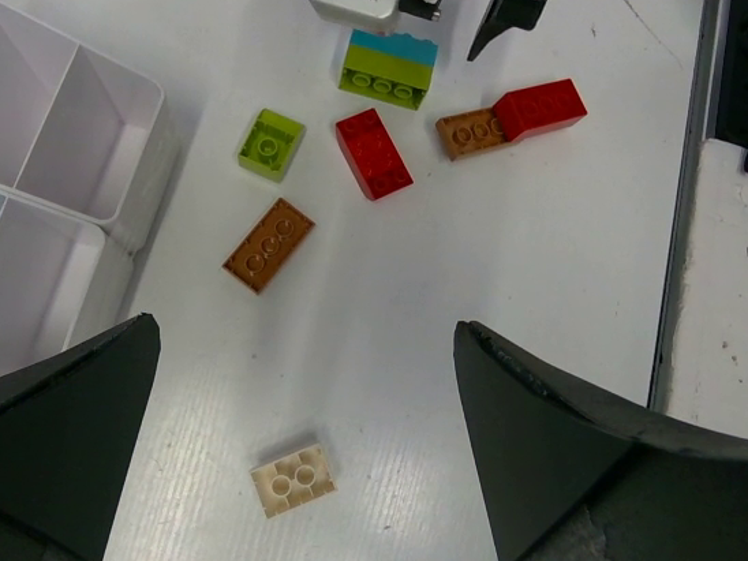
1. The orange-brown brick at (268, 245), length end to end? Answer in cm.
6.3 centimetres.
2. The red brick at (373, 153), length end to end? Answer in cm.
6.1 centimetres.
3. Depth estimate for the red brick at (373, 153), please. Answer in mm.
379 millimetres.
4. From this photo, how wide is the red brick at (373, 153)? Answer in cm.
3.5 centimetres.
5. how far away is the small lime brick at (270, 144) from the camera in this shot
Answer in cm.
37.7 centimetres.
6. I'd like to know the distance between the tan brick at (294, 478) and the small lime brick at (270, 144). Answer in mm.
224 millimetres.
